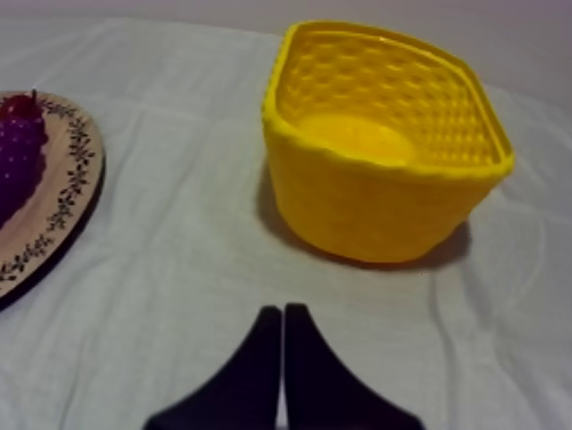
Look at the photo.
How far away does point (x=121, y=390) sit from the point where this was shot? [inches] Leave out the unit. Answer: 9.6
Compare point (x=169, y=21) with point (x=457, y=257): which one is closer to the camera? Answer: point (x=457, y=257)
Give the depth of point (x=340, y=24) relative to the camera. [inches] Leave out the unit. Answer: 15.6
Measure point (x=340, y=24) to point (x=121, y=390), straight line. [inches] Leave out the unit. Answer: 14.3
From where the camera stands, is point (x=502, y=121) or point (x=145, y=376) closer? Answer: point (x=145, y=376)
